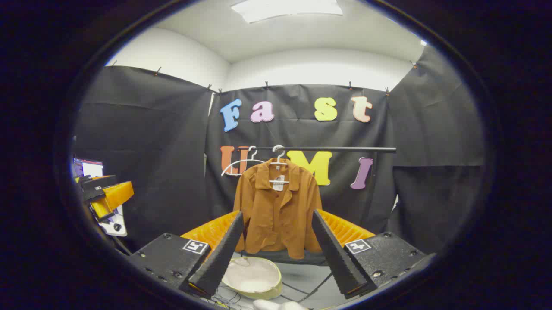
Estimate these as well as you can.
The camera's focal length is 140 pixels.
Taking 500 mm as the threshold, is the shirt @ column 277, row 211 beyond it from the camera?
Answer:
Yes.
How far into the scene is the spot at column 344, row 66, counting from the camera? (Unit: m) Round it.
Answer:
Looks like 1.24 m.
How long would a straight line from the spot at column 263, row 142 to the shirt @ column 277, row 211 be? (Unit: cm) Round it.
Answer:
Just about 68 cm.
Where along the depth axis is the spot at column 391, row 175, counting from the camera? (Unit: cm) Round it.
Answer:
The depth is 86 cm.
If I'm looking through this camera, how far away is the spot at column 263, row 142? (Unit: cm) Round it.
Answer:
The spot at column 263, row 142 sits about 115 cm away.
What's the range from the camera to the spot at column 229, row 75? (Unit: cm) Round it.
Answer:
About 176 cm from the camera.
